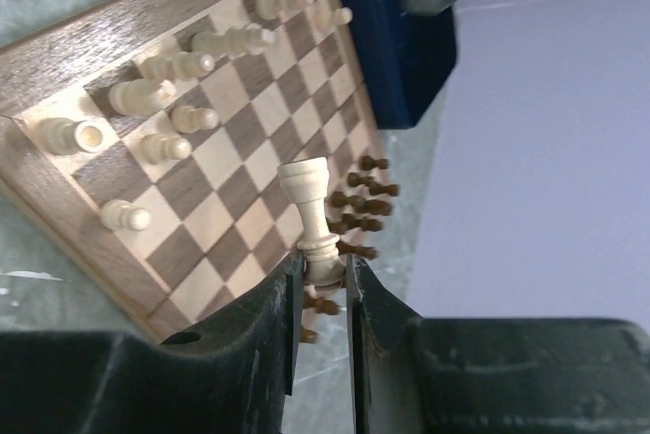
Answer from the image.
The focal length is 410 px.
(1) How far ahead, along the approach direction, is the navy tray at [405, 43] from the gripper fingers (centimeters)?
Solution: 42.0 cm.
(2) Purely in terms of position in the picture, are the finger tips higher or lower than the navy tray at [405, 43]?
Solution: Lower.
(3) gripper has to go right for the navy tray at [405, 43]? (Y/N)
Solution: Y.
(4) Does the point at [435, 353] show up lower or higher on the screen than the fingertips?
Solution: Lower.
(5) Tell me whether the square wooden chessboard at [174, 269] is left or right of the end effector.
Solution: Left.
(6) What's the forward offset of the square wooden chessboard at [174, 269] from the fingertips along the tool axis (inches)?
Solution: 1.9 in.
